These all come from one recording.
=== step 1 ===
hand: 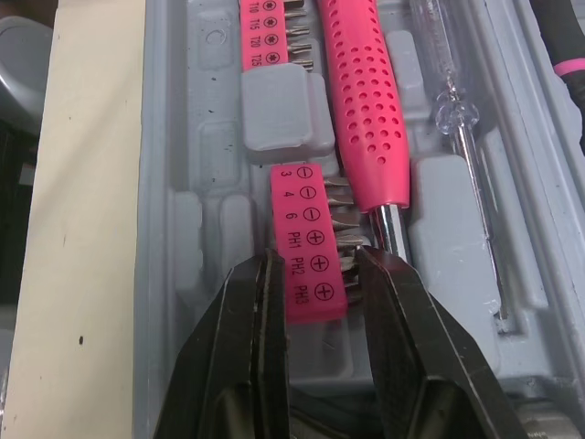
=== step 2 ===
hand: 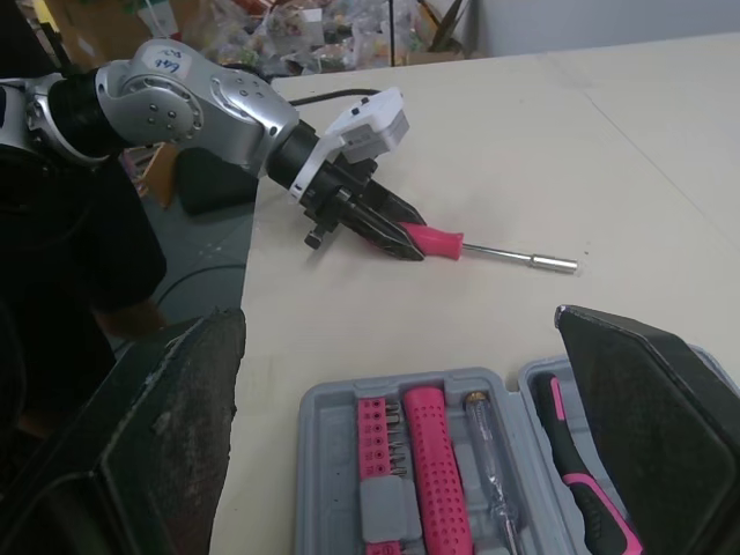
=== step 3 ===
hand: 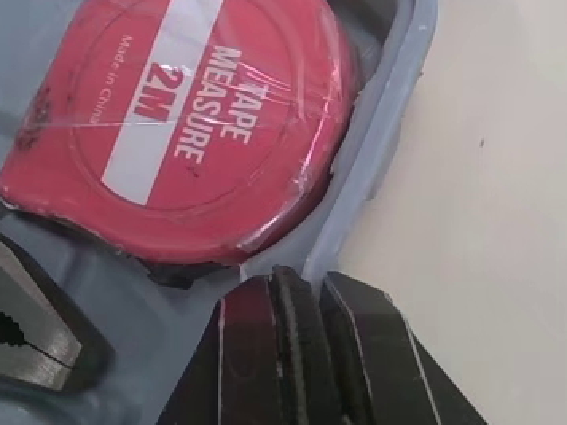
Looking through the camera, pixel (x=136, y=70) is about 10 centimetres away.
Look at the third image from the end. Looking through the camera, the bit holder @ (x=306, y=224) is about 10 centimetres away.
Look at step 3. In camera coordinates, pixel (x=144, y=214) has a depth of 10 centimetres.
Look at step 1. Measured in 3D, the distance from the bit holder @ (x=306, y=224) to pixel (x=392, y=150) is 3 centimetres.
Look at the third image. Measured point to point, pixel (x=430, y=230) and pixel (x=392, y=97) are 4 centimetres apart.
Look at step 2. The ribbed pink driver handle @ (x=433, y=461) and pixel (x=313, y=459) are 6 centimetres apart.
